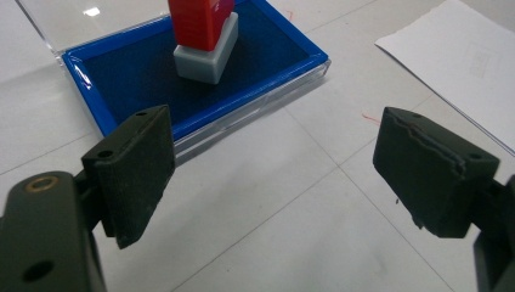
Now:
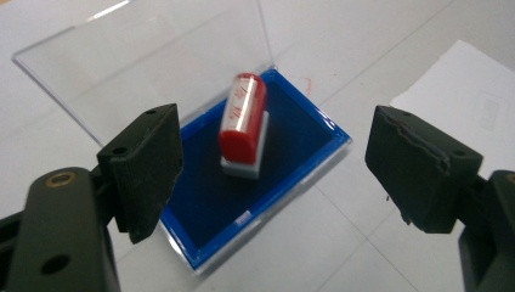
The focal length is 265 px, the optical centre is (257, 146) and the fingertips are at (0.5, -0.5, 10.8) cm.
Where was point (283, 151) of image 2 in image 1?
[251, 62]
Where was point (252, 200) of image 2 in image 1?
[206, 104]
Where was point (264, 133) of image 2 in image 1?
[229, 32]
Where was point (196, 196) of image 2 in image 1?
[140, 93]
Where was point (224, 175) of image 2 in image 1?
[177, 77]
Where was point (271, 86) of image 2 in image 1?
[245, 4]
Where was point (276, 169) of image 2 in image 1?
[239, 78]
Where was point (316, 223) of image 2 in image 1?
[281, 145]
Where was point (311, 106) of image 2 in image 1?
[287, 25]
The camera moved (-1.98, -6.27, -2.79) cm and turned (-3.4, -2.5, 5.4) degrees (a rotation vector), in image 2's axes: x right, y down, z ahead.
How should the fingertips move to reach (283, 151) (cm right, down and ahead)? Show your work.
Match in image 1: (251, 62)
Lens distortion: small
Without the rotation = (251, 62) rotated by (3.4, 2.5, -5.4) degrees = (254, 45)
Shift in y = 45 - 151 = -106 px
Pixels from centre = 45 - 146 = -101 px
Depth = (focal length · move down - pixels from centre · move ahead) / shift = (265 · (-6.27) - (-101) · (-2.79)) / (-106) = (-1661.55 - 281.79) / (-106) = -1943.34 / (-106) = 18.3 cm
Right of the camera = (x - centre x) · depth / focal length = (283 - 257) · 18.3 / 265 = 1.8 cm
Down from the camera = (y - centre y) · depth / focal length = (151 - 146) · 18.3 / 265 = 0.3 cm
Offset = (right, down, depth) - fingertips = (1.8, 0.3, 18.3) - (0.5, -0.5, 10.8) = (1.3, 0.8, 7.5) cm
Between the fingers? no
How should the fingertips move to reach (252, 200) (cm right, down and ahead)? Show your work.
Match in image 1: (206, 104)
Lens distortion: small
Without the rotation = (206, 104) rotated by (3.4, 2.5, -5.4) degrees = (213, 93)
Shift in y = 93 - 200 = -107 px
Pixels from centre = 93 - 146 = -53 px
Depth = (focal length · move down - pixels from centre · move ahead) / shift = (265 · (-6.27) - (-53) · (-2.79)) / (-107) = (-1661.55 - 147.87) / (-107) = -1809.42 / (-107) = 16.9 cm
Right of the camera = (x - centre x) · depth / focal length = (252 - 257) · 16.9 / 265 = -0.3 cm
Down from the camera = (y - centre y) · depth / focal length = (200 - 146) · 16.9 / 265 = 3.4 cm
Offset = (right, down, depth) - fingertips = (-0.3, 3.4, 16.9) - (0.5, -0.5, 10.8) = (-0.8, 3.9, 6.1) cm
Between the fingers? no
